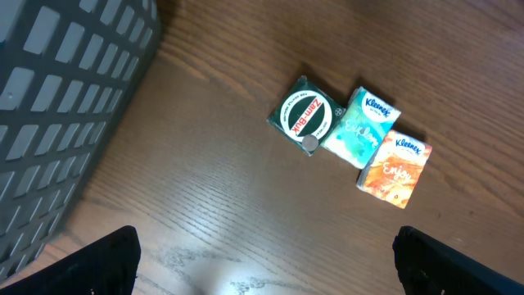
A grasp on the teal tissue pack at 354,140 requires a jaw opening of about 5 centimeters.
